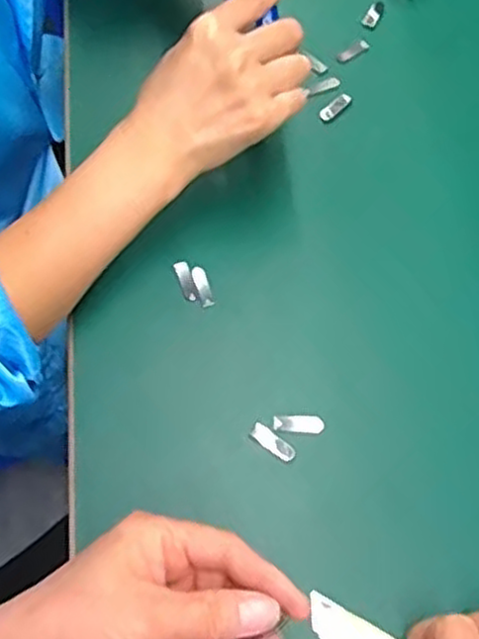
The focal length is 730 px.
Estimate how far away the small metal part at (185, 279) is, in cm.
46.4
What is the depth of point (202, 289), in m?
0.46
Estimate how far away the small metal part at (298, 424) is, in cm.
42.8
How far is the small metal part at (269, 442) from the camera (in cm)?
42.3
